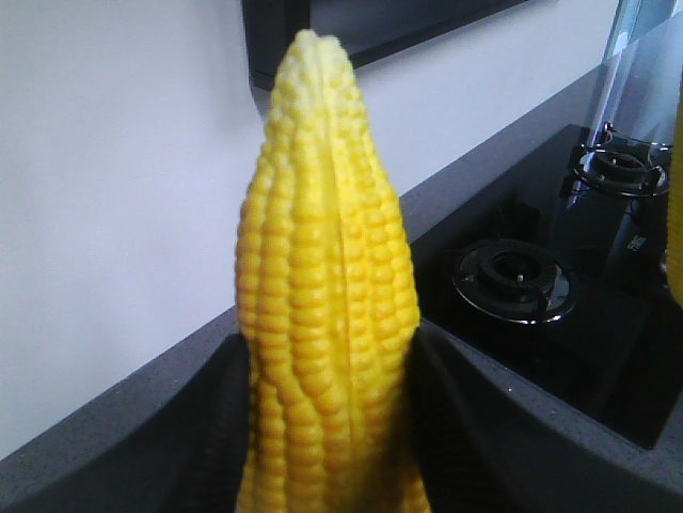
(1) Distance of the surface at (x=488, y=336) from the lens? Answer in centimetres. Round it. Write numbers in words.
Solution: sixty-three centimetres
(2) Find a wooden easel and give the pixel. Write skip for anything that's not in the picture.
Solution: skip
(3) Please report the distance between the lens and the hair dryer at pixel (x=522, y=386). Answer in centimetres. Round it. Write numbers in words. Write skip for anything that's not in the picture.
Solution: skip
(4) Locate a corn cob with one point. Write skip for anything that's not in the picture.
Solution: (x=326, y=268)
